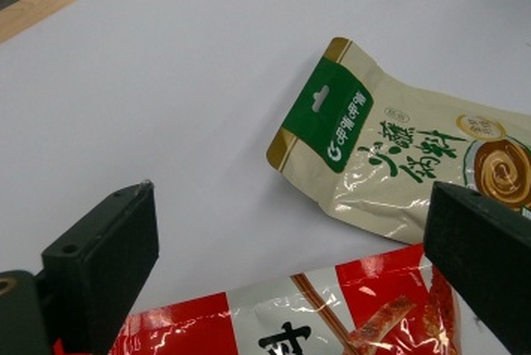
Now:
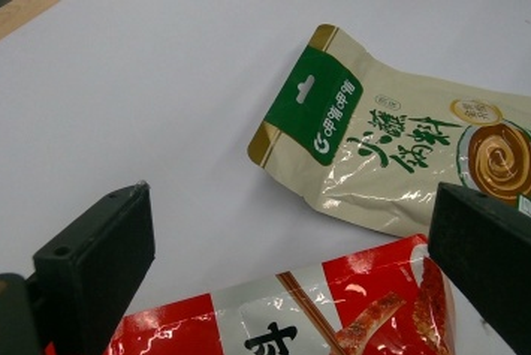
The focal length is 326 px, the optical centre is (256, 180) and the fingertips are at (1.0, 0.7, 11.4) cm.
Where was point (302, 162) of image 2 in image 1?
[317, 169]
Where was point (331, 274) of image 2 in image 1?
[343, 277]
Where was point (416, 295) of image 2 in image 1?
[426, 299]
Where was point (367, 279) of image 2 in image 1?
[377, 283]
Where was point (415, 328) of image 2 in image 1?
[425, 330]
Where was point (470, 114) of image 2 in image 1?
[475, 129]
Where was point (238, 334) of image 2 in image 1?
[252, 333]
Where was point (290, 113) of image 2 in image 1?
[306, 120]
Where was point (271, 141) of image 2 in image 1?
[288, 147]
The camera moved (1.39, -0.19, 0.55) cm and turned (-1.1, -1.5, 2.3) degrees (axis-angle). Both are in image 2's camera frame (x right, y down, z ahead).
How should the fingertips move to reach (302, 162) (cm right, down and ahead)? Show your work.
In image 1: (317, 169)
Lens distortion: small
Without the rotation = (317, 169) rotated by (1.1, 1.5, -2.3) degrees = (325, 160)
Shift in x = 325 - 302 = 23 px
Pixels from centre = 325 - 256 = 69 px
Depth = (focal length · move right - pixels from centre · move ahead) / shift = (326 · 1.39 - 69 · 0.55) / 23 = (453.14 - 37.95) / 23 = 415.19 / 23 = 18.1 cm
Right of the camera = (x - centre x) · depth / focal length = (302 - 256) · 18.1 / 326 = 2.6 cm
Down from the camera = (y - centre y) · depth / focal length = (162 - 180) · 18.1 / 326 = -1.0 cm
From the fingertips = (right, down, depth) - fingertips = (2.6, -1.0, 18.1) - (1.0, 0.7, 11.4) = (1.6, -1.7, 6.7) cm
Between the fingers? no
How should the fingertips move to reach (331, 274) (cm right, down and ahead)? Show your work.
In image 1: (343, 277)
Lens distortion: small
Without the rotation = (343, 277) rotated by (1.1, 1.5, -2.3) degrees = (355, 267)
Shift in x = 355 - 331 = 24 px
Pixels from centre = 355 - 256 = 99 px
Depth = (focal length · move right - pixels from centre · move ahead) / shift = (326 · 1.39 - 99 · 0.55) / 24 = (453.14 - 54.45) / 24 = 398.69 / 24 = 16.6 cm
Right of the camera = (x - centre x) · depth / focal length = (331 - 256) · 16.6 / 326 = 3.8 cm
Down from the camera = (y - centre y) · depth / focal length = (274 - 180) · 16.6 / 326 = 4.8 cm
From the fingertips = (right, down, depth) - fingertips = (3.8, 4.8, 16.6) - (1.0, 0.7, 11.4) = (2.8, 4.1, 5.2) cm
Between the fingers? no
